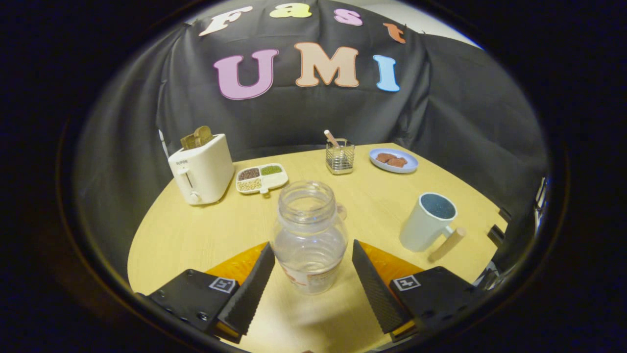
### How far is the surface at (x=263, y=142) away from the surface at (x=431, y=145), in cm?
about 113.9 cm

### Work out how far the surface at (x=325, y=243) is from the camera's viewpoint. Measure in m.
about 0.110 m

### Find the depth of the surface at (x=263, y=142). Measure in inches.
about 28.5 in

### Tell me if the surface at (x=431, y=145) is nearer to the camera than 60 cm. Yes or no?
no

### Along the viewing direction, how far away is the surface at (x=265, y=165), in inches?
about 20.6 in

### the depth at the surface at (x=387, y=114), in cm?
about 80.4 cm

